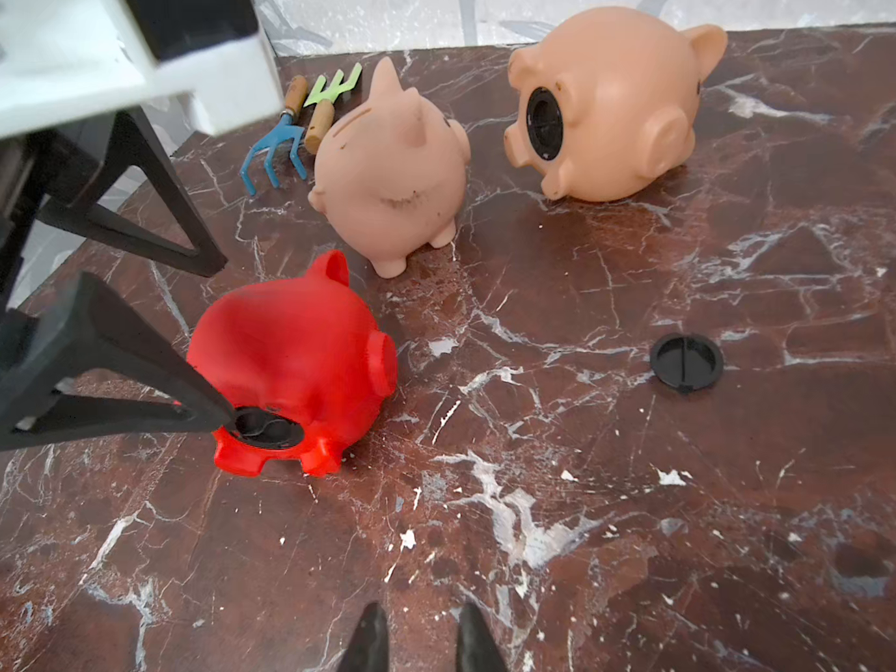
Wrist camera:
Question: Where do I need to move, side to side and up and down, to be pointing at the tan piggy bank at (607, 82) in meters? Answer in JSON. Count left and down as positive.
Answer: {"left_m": -0.109, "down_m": -0.115}

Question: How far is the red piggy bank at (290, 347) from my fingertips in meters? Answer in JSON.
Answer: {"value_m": 0.161}

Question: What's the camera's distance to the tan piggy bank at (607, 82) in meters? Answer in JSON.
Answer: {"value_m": 0.258}

